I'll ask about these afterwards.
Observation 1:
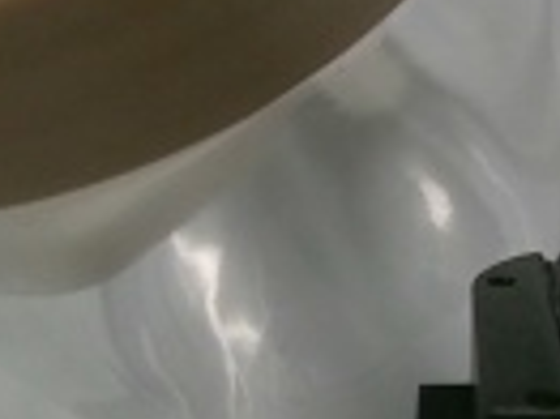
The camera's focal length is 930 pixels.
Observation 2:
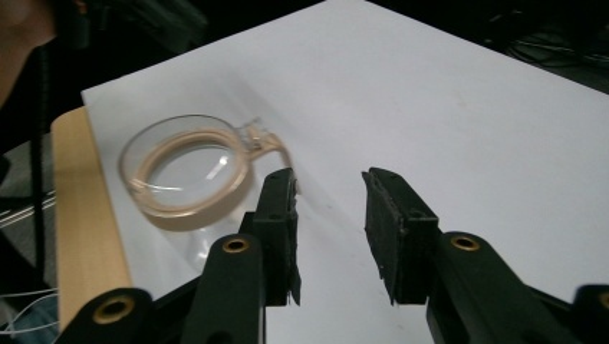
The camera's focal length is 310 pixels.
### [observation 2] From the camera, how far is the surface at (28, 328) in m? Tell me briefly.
That's 0.300m.

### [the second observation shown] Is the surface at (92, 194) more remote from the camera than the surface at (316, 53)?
No.

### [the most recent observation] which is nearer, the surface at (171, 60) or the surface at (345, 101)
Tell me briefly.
The surface at (345, 101) sits closer.

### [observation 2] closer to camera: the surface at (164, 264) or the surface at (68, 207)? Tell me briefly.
The surface at (164, 264).

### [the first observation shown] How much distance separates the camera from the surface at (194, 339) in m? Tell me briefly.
Close to 0.135m.

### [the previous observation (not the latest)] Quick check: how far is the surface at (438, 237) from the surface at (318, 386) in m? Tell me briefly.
Straight line: 0.028m.

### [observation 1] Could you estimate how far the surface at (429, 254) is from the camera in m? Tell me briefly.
It's roughly 0.130m from the lens.

